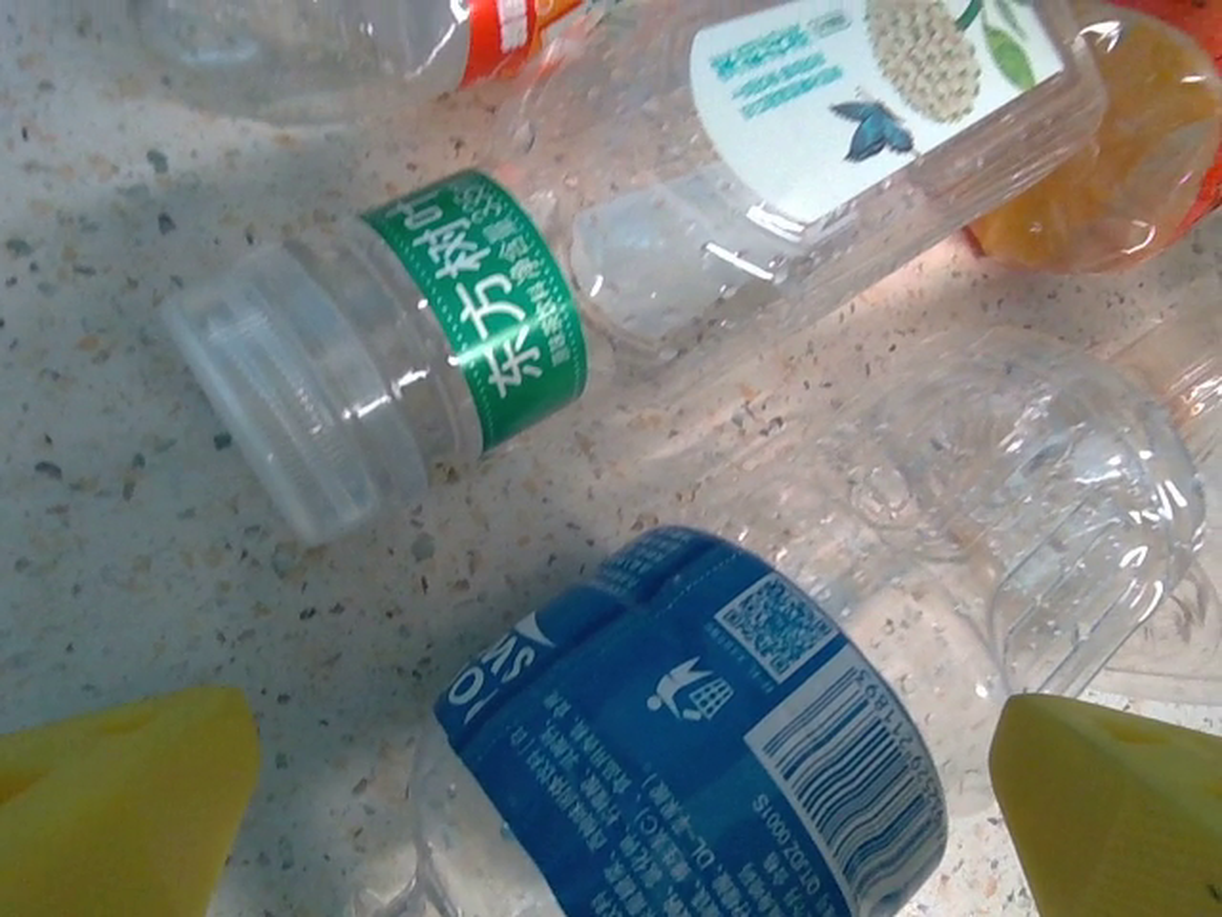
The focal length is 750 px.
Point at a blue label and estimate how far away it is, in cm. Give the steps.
Position in the image: (707, 746)
Edge pixels: (545, 875), (863, 657)
Apparent size = sqrt((863 - 545)^2 + (875 - 657)^2) = 386 px
Physical size: about 4.4 cm
Distance = focal length * physical size / apparent size = 750 * 4.4 / 386 = 8.5 cm
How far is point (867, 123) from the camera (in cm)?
11.1
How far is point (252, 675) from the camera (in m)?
0.123
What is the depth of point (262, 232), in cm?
13.5
